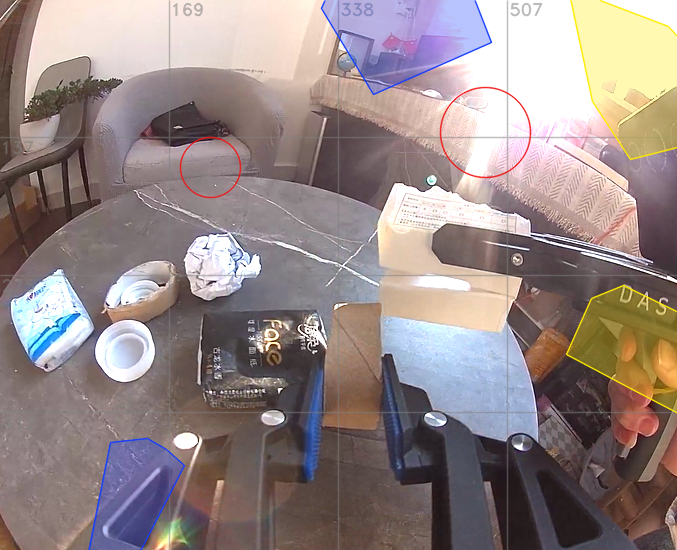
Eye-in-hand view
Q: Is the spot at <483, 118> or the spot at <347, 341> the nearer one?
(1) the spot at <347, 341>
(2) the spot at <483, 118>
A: (1) the spot at <347, 341>
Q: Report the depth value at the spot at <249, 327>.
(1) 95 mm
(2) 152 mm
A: (2) 152 mm
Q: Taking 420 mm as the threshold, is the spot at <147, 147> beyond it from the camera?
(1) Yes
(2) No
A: (1) Yes
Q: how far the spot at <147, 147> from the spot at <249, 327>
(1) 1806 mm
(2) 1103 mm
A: (2) 1103 mm
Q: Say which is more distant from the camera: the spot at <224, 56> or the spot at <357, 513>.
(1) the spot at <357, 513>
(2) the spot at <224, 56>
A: (2) the spot at <224, 56>
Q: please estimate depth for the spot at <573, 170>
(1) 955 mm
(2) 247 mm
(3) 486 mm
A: (3) 486 mm
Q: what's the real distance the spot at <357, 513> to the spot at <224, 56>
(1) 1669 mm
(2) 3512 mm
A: (1) 1669 mm
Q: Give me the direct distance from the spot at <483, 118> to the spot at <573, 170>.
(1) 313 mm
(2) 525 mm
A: (1) 313 mm
